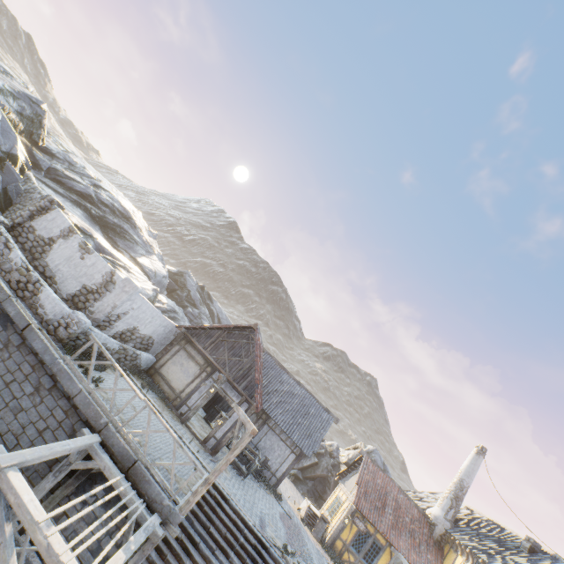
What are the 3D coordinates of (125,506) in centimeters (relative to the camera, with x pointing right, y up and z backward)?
(-446, -639, -804)

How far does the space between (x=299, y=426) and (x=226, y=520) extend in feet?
28.8

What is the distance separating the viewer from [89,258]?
12156 millimetres

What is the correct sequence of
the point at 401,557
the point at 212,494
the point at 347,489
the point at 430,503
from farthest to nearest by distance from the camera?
the point at 430,503
the point at 347,489
the point at 401,557
the point at 212,494

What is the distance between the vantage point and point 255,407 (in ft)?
45.1

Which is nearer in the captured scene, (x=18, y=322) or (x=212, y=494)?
(x=18, y=322)

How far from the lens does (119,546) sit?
7629 mm

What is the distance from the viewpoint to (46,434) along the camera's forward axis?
8555 mm

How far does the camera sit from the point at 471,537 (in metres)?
17.5

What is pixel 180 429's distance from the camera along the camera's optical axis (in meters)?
13.2

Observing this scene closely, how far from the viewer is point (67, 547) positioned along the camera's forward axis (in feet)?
16.4

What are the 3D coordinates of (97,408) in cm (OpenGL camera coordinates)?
(-582, -399, -889)

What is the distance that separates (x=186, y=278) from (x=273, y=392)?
20007mm

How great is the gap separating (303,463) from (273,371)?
11668 millimetres

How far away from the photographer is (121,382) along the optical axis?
11.9 meters

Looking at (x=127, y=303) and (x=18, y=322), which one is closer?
(x=18, y=322)

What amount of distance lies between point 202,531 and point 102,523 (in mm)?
3801

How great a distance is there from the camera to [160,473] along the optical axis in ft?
29.1

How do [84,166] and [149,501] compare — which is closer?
[149,501]

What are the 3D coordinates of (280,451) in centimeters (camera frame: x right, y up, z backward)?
(-9, -1113, -1850)

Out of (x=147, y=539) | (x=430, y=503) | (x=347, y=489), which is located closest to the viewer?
(x=147, y=539)

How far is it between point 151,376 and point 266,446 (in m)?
9.06

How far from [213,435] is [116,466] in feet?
20.4
